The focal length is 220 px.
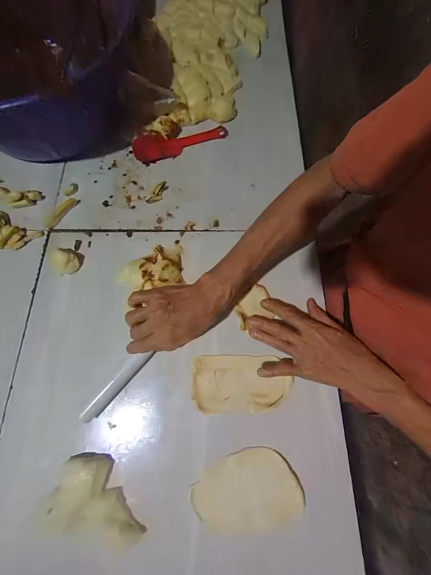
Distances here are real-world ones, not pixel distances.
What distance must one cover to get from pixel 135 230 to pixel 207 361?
0.273 meters

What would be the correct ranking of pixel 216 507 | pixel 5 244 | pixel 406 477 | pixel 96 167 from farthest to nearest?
pixel 96 167
pixel 5 244
pixel 406 477
pixel 216 507

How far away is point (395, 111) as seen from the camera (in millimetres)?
229

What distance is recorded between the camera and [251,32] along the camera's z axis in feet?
1.985

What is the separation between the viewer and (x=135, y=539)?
0.935 feet

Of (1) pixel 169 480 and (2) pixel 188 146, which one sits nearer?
(1) pixel 169 480

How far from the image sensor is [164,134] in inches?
18.41

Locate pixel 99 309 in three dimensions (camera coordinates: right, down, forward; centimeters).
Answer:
(-24.8, 4.7, 47.8)

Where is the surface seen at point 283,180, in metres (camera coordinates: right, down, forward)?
(0.139, -0.219, 0.455)

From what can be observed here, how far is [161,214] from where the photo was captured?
425 millimetres

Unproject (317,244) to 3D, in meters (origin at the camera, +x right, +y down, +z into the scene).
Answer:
(0.170, -0.071, 0.373)

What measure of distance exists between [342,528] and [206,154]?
670 mm

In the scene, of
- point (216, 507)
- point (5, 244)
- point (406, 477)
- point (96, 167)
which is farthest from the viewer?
point (96, 167)

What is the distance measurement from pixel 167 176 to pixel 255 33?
1.761 feet

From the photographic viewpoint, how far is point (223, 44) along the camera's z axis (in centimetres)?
57.1

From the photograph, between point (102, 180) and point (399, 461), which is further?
point (102, 180)

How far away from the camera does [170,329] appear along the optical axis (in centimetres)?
28.9

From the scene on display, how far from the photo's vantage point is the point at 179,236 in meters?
0.416

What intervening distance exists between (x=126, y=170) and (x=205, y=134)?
0.183 m

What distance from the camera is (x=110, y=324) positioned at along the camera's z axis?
485mm

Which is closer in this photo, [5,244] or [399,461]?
[399,461]

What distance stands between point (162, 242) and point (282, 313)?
0.244 m

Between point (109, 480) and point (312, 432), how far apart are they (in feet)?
1.052
